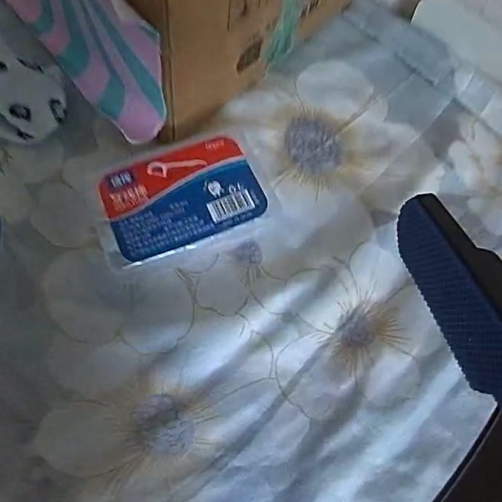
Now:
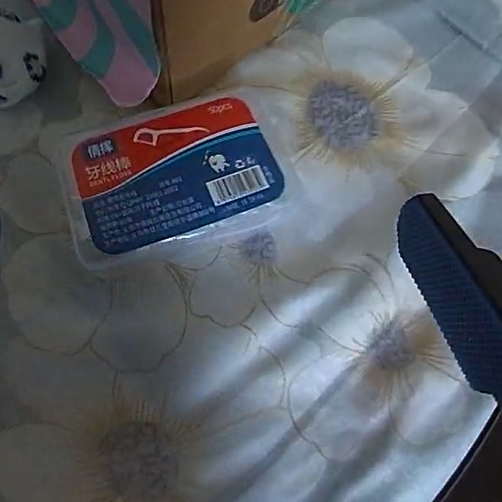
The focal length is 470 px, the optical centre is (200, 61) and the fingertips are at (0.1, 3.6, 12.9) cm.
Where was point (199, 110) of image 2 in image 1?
[198, 147]
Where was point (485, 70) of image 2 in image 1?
[436, 103]
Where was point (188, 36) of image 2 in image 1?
[188, 87]
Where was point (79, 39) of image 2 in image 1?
[92, 84]
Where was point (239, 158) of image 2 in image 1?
[231, 184]
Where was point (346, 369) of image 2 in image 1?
[320, 347]
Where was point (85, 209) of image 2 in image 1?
[113, 227]
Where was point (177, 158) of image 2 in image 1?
[183, 186]
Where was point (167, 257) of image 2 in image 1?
[176, 263]
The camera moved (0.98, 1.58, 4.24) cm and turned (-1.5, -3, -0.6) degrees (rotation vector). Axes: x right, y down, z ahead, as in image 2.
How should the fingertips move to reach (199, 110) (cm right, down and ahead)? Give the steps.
Same point in image 1: (198, 147)
Lens distortion: small
Corrected for the turn = (198, 147) rotated by (1.5, 3, 0.6) degrees = (222, 135)
Shift in y = 135 - 110 = 25 px
Pixels from centre = 135 - 61 = 74 px
Depth = (focal length × move down - pixels from centre × move ahead) / shift = (470 × 1.58 - 74 × 4.24) / 25 = (742.6 - 313.76) / 25 = 428.84 / 25 = 17.2 cm
Right of the camera = (x - centre x) × depth / focal length = (199 - 200) × 17.2 / 470 = 0.0 cm
Down from the camera = (y - centre y) × depth / focal length = (110 - 61) × 17.2 / 470 = 1.8 cm
Offset = (right, down, depth) - fingertips = (0.0, 1.8, 17.2) - (0.1, 3.6, 12.9) = (-0.1, -1.8, 4.3) cm
Between the fingers? no
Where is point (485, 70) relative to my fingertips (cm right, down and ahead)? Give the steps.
Same point in image 1: (436, 103)
Lens distortion: too large to triangulate
Depth ≈ 20.2 cm
Right of the camera ≈ 14.1 cm
Down from the camera ≈ 0.5 cm
Offset = (right, down, depth) - fingertips = (14.1, 0.5, 20.2) - (0.1, 3.6, 12.9) = (14.0, -3.1, 7.3) cm
Between the fingers? no
